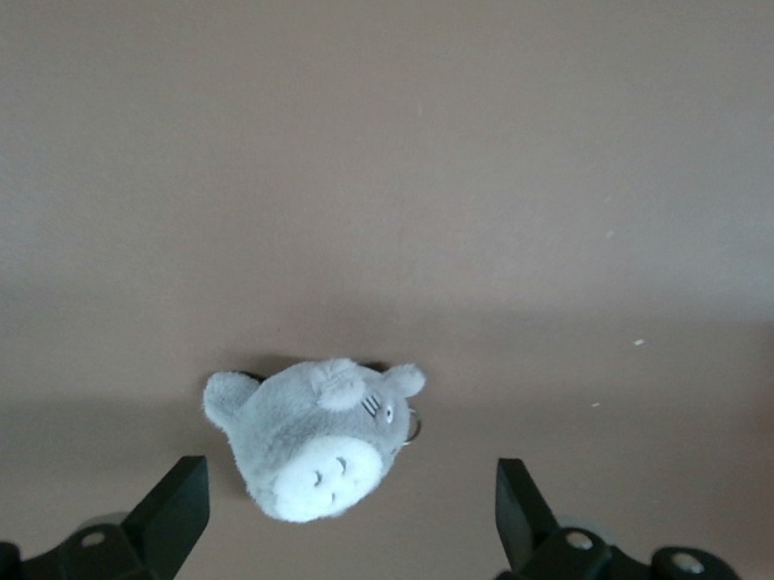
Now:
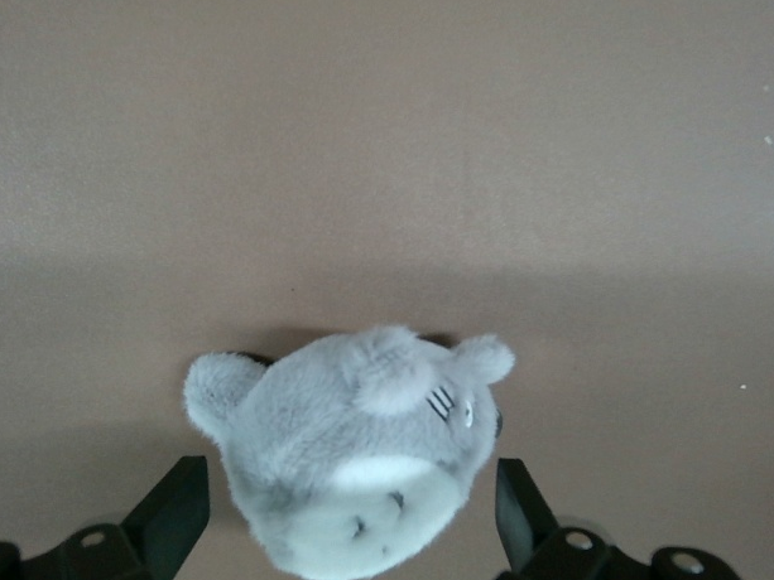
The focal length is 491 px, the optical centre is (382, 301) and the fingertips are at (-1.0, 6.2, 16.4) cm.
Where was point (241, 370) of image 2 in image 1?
[243, 383]
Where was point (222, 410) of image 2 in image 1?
[231, 409]
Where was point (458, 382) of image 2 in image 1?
[383, 394]
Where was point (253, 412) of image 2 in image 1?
[254, 409]
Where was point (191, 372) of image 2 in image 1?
[208, 384]
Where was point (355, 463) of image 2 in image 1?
[317, 438]
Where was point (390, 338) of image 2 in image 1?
[340, 365]
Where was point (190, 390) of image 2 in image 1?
[208, 396]
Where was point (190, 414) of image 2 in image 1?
[206, 412]
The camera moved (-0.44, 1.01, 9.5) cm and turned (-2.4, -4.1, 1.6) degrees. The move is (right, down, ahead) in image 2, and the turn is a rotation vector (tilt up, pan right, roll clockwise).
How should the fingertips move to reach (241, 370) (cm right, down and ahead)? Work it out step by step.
In image 1: (243, 383)
Lens distortion: small
With the camera's turn undone = (243, 383) rotated by (2.4, 4.1, -1.6) degrees = (283, 364)
Disparity in x = 283 - 241 = 42 px
Pixels from centre = 283 - 382 = -99 px
Depth = (focal length · move right - pixels from centre · move ahead) / disparity = (491 · (-0.44) - (-99) · 9.5) / 42 = (-216.04 - (-940.5)) / 42 = 724.46 / 42 = 17.2 cm
Right of the camera = (x - centre x) · depth / focal length = (241 - 382) · 17.2 / 491 = -4.9 cm
Down from the camera = (y - centre y) · depth / focal length = (370 - 301) · 17.2 / 491 = 2.4 cm
From the fingertips = (right, down, depth) - fingertips = (-4.9, 2.4, 17.2) - (-1.0, 6.2, 16.4) = (-3.9, -3.8, 0.8) cm
Between the fingers? no
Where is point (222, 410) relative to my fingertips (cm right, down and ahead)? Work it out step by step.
In image 1: (231, 409)
Lens distortion: small
With the camera's turn undone = (231, 409) rotated by (2.4, 4.1, -1.6) degrees = (272, 389)
Disparity in x = 272 - 222 = 50 px
Pixels from centre = 272 - 382 = -110 px
Depth = (focal length · move right - pixels from centre · move ahead) / disparity = (491 · (-0.44) - (-110) · 9.5) / 50 = (-216.04 - (-1045)) / 50 = 828.96 / 50 = 16.6 cm
Right of the camera = (x - centre x) · depth / focal length = (222 - 382) · 16.6 / 491 = -5.4 cm
Down from the camera = (y - centre y) · depth / focal length = (410 - 301) · 16.6 / 491 = 3.7 cm
From the fingertips = (right, down, depth) - fingertips = (-5.4, 3.7, 16.6) - (-1.0, 6.2, 16.4) = (-4.4, -2.5, 0.2) cm
Between the fingers? no
